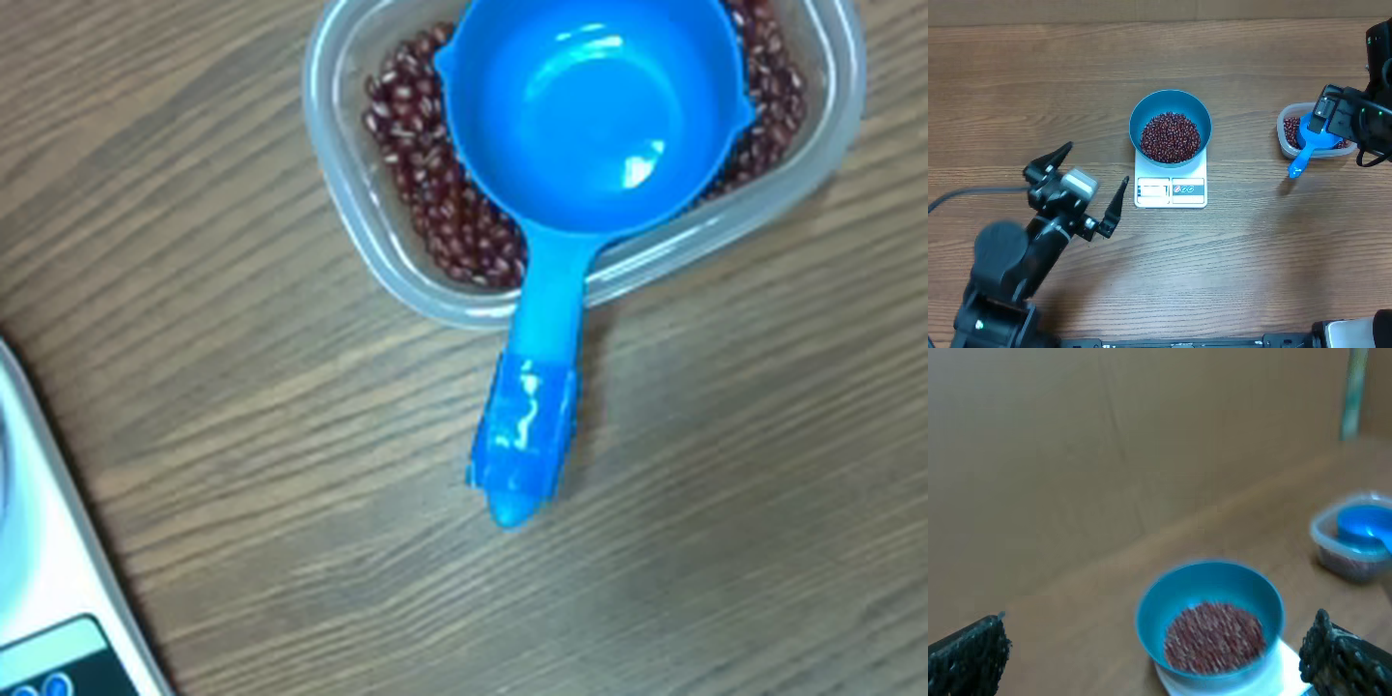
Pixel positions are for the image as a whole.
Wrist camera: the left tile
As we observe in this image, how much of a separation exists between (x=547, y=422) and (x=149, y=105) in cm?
20.6

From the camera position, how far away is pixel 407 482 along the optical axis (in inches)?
14.92

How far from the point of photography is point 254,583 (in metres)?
0.389

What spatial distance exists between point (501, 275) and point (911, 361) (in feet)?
0.501

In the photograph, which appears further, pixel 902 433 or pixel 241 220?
pixel 241 220

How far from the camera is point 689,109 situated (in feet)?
1.048

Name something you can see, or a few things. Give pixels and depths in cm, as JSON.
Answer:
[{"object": "scoop", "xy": [590, 105], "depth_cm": 33.1}]

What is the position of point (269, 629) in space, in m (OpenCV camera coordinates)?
(-0.074, 0.109, 0.388)

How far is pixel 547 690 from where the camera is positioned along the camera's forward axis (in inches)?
14.64

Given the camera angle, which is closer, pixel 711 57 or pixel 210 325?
pixel 711 57

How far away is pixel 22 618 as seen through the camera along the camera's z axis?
0.381 metres

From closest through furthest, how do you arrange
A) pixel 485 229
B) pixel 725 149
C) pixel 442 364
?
pixel 725 149
pixel 485 229
pixel 442 364

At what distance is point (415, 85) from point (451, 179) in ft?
0.104

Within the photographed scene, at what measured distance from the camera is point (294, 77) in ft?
1.259

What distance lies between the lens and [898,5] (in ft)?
1.149

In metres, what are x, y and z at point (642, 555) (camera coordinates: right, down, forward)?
(0.067, 0.078, 0.366)

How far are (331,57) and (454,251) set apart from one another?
7.0 cm

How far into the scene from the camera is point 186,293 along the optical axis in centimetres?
39.1
